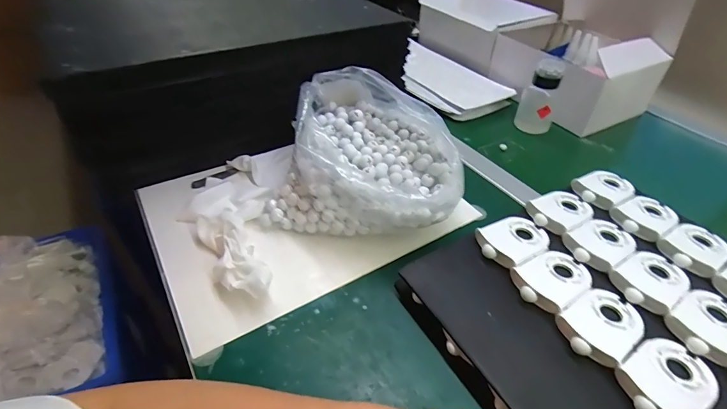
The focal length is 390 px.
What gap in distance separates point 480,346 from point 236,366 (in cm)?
22.2

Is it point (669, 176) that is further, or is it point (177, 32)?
point (669, 176)

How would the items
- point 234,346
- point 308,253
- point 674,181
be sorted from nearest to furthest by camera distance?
point 234,346 < point 308,253 < point 674,181

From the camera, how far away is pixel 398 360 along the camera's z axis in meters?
0.365

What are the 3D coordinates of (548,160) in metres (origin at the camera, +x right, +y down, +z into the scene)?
(0.347, -0.083, 0.714)

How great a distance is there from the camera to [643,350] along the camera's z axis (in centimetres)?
33.3

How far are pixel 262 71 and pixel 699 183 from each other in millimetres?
1858

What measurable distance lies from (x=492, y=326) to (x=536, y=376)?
0.175 feet

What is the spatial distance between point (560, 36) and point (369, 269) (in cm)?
73.3

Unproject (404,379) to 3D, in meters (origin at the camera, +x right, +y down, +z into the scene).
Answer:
(0.037, 0.159, 0.350)

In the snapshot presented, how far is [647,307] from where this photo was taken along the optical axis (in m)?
0.367

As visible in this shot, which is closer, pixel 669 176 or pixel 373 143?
pixel 373 143

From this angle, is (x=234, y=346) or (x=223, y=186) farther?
(x=223, y=186)

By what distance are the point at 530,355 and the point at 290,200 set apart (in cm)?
30.5

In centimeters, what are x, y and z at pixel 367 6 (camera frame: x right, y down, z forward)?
(0.7, -33.3, 64.5)

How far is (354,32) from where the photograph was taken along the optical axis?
0.550 m

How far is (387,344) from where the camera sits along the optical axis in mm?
377

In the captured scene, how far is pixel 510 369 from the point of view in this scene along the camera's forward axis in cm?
33.5

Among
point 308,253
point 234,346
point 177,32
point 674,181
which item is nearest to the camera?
point 234,346

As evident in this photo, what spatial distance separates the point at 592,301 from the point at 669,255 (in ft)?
0.433

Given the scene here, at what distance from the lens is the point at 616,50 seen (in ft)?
2.128

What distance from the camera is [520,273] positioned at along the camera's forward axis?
0.388 meters

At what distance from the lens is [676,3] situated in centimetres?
66.3
